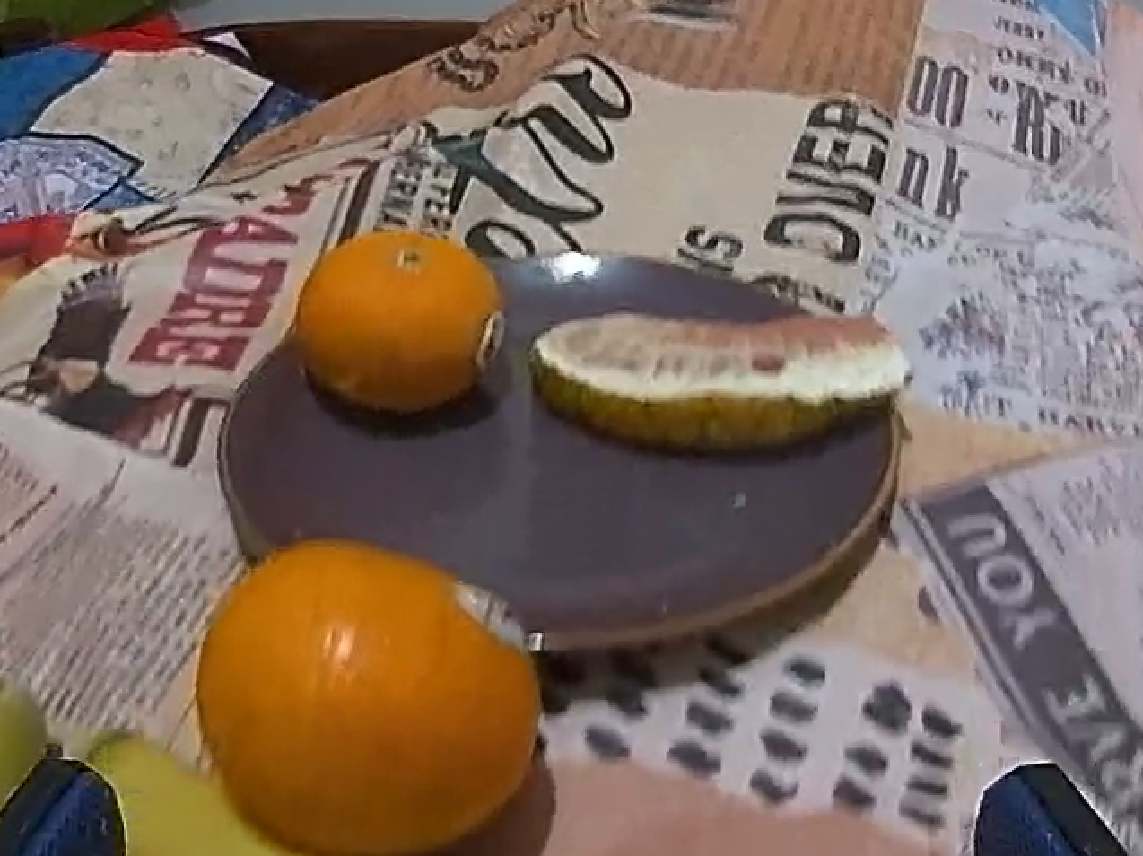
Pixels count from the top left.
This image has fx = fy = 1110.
- the small orange at <399, 318> real width: 0.063m
- est. distance the peeled pomelo wedge at <628, 374> to the big orange at <370, 706>: 0.163m
- length (the peeled pomelo wedge at <628, 374>): 0.110m
- viewer distance to the dark plate at <609, 544>: 0.294m
- the peeled pomelo wedge at <628, 374> depth (from camera): 0.323m
